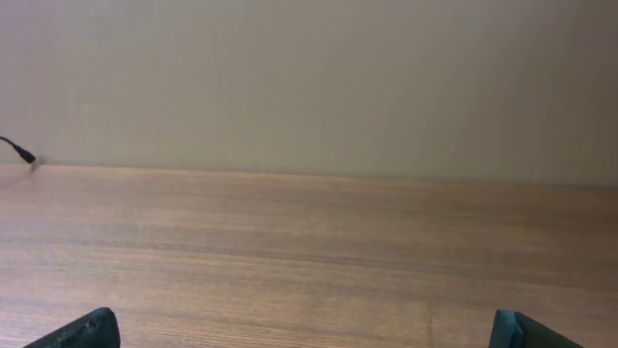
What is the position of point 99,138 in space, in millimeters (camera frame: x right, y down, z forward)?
(-358, -60, 666)

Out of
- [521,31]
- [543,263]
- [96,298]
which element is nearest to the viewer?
[96,298]

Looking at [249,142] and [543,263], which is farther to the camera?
[249,142]

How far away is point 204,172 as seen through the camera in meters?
0.655

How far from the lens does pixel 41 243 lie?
463 mm

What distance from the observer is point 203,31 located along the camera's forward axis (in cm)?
57.4

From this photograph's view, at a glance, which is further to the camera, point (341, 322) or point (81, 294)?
point (81, 294)

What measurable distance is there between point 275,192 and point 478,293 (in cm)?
31.1

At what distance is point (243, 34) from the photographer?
0.568 meters

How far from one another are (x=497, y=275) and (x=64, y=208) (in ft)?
1.849

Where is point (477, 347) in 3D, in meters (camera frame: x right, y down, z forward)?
(0.139, 0.144, 0.315)

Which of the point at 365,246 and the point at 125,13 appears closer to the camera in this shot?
the point at 365,246

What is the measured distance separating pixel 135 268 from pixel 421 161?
1.420ft

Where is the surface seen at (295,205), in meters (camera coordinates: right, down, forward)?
(-0.018, 0.045, 0.541)

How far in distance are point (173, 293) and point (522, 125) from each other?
1.721 feet

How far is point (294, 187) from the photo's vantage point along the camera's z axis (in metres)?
0.593

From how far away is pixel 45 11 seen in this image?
23.24 inches

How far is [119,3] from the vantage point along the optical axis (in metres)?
0.572

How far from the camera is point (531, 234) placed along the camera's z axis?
470 mm

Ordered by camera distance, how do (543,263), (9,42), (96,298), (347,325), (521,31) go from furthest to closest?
(9,42)
(521,31)
(543,263)
(96,298)
(347,325)

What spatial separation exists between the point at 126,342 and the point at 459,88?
0.515 metres

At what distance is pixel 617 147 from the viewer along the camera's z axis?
56.8 cm

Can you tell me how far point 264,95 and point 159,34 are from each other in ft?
0.586
